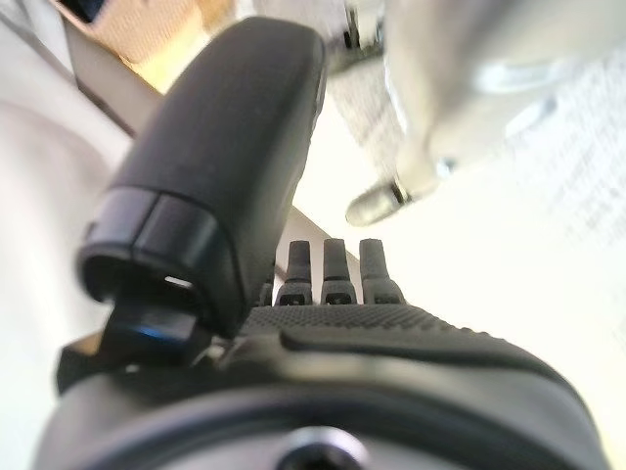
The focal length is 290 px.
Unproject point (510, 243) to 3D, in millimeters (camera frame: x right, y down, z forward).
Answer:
(409, 19, 549)

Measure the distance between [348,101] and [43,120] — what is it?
1.705 feet

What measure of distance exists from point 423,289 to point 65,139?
65.3 centimetres

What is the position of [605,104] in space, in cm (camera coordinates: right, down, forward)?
(55.0, -22.4, 50.2)

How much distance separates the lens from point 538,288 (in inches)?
21.29

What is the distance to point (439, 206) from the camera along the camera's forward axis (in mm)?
574

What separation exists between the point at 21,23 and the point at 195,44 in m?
0.322

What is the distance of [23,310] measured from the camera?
10.80 inches

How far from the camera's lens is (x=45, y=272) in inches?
11.40

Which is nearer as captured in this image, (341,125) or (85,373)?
(85,373)

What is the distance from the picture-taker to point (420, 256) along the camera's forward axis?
587 mm

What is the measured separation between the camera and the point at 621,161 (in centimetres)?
50.0

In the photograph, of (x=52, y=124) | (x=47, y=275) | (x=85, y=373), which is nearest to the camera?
(x=85, y=373)

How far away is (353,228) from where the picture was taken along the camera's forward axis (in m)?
0.620

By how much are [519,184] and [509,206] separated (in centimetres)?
4.2

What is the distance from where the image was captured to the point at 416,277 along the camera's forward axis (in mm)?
591

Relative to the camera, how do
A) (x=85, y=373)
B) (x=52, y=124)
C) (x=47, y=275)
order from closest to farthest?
1. (x=85, y=373)
2. (x=47, y=275)
3. (x=52, y=124)

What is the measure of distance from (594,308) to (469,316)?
0.204m

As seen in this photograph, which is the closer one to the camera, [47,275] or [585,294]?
[47,275]

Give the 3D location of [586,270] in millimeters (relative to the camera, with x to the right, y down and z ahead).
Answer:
(529, 67, 521)

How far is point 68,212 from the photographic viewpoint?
0.332 metres

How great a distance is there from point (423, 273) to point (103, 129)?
62.3 centimetres
